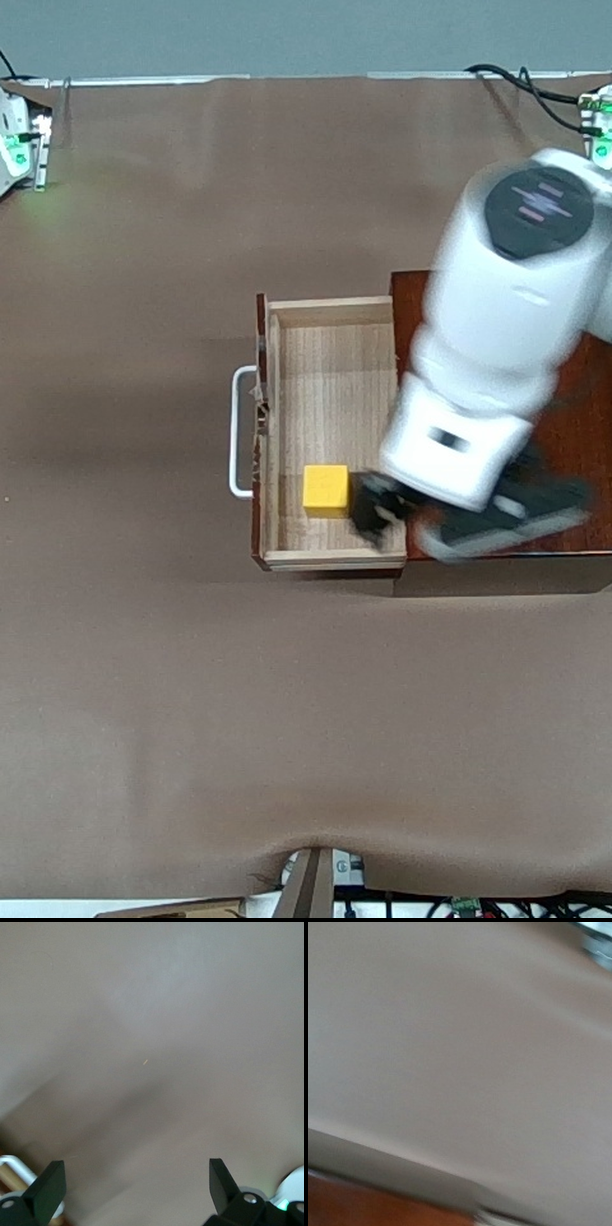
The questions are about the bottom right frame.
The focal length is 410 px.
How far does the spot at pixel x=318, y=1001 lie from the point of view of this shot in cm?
49.0 cm
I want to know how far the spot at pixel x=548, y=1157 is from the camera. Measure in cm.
47.5 cm
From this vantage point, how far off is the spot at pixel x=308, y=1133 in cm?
46.9 cm
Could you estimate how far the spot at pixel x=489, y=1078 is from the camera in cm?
48.4 cm
